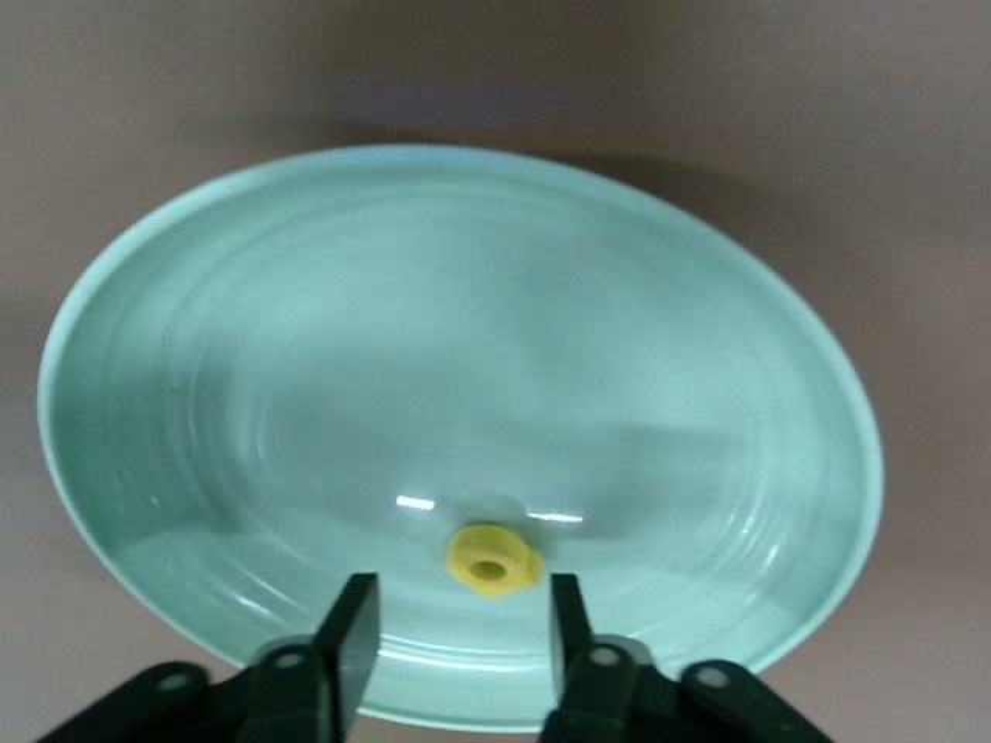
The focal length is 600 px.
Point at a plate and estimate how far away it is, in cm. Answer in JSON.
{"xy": [465, 310], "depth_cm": 13.4}
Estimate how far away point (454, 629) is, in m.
0.204
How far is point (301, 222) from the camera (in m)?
0.120
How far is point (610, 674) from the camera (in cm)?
10.9
